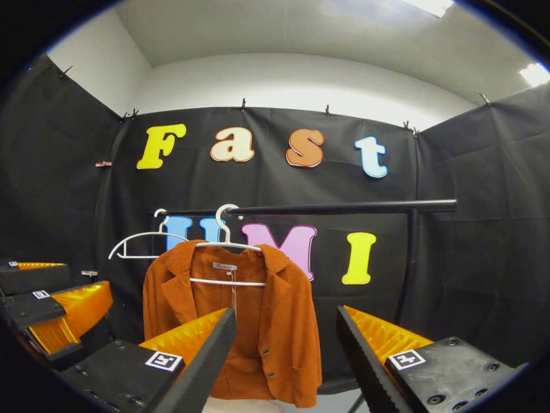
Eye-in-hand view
The distance from the camera to the surface at (343, 64) is 149 centimeters.
From the viewpoint of this photo, the surface at (277, 329) is 41 centimeters away.
The vector from the surface at (236, 175) to the surface at (118, 260) has a length of 83 centimeters.
The photo places the surface at (421, 148) at a depth of 115 centimeters.
The estimated depth of the surface at (276, 82) from the camera is 139 centimeters.
The surface at (212, 177) has a depth from the camera of 102 centimeters.
Along the camera's viewing axis, the surface at (236, 175) is 105 centimeters out.
